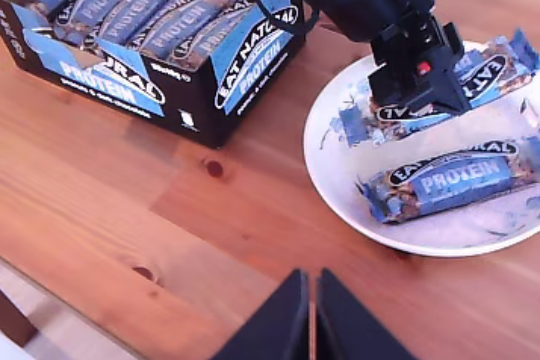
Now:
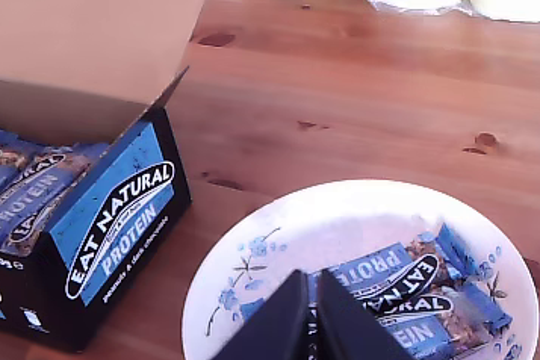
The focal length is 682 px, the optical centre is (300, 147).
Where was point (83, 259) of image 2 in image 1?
[229, 79]
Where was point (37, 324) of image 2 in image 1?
[189, 124]
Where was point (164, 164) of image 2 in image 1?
[290, 8]
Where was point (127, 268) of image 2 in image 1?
[256, 90]
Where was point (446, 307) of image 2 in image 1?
[513, 151]
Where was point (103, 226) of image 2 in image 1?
[244, 54]
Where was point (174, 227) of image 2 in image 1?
[291, 61]
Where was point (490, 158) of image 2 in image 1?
out of view
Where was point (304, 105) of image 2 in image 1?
out of view
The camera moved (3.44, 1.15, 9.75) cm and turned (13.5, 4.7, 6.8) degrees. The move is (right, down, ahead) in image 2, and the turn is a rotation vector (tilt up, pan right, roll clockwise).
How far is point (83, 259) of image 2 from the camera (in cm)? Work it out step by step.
Match in image 1: (229, 79)
Lens distortion: small
Without the rotation = (229, 79) rotated by (-13.5, -4.7, -6.8) degrees = (173, 253)
Parallax in x = 173 − 83 = 90 px
Pixels from centre = 173 − 300 = -127 px
Depth = (focal length × move right − pixels from centre × move ahead) ÷ parallax = (682 × 3.44 − (-127) × 9.75) ÷ 90 = (2346.08 − (-1238.25)) ÷ 90 = 3584.33 ÷ 90 = 39.8 cm
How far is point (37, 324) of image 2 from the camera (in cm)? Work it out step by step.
Match in image 1: (189, 124)
Lens distortion: small
Without the rotation = (189, 124) rotated by (-13.5, -4.7, -6.8) degrees = (135, 305)
Parallax in x = 135 − 37 = 98 px
Pixels from centre = 135 − 300 = -165 px
Depth = (focal length × move right − pixels from centre × move ahead) ÷ parallax = (682 × 3.44 − (-165) × 9.75) ÷ 98 = (2346.08 − (-1608.75)) ÷ 98 = 3954.83 ÷ 98 = 40.4 cm
